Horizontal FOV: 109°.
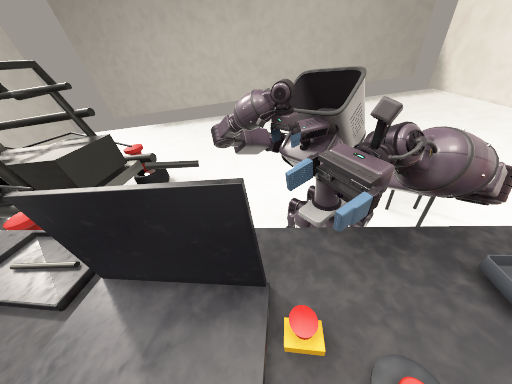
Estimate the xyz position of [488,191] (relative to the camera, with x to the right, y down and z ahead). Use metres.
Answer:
(0.459, -0.001, 0.364)

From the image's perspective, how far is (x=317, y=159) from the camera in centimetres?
31.8

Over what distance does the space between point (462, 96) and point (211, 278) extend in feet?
22.513

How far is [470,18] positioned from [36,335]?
25.990 ft

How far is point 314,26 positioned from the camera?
674.2cm

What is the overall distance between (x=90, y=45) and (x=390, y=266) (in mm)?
12463

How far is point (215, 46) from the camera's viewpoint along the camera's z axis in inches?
293.61

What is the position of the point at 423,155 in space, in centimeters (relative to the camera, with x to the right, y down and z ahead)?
(27.8, -6.1, 30.6)

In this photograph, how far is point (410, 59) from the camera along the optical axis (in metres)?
6.964

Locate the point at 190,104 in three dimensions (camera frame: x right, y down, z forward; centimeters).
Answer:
(-317.8, -424.6, 894.6)

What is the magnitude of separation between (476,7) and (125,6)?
35.173 feet

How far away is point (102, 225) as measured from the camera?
0.468 meters

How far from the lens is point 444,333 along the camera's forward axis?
433mm

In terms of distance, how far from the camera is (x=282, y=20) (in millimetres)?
6751

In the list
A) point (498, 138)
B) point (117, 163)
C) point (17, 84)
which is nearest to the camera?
point (117, 163)

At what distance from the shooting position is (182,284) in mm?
604

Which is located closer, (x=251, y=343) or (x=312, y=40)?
(x=251, y=343)

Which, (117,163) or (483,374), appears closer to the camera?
(483,374)

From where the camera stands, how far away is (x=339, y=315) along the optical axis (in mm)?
492

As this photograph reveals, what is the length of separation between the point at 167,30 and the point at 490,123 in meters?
10.084

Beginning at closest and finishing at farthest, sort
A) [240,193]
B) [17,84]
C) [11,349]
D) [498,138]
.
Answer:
1. [240,193]
2. [11,349]
3. [498,138]
4. [17,84]

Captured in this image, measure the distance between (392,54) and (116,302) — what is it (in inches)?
397.86

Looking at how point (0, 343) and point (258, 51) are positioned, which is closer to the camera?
point (0, 343)
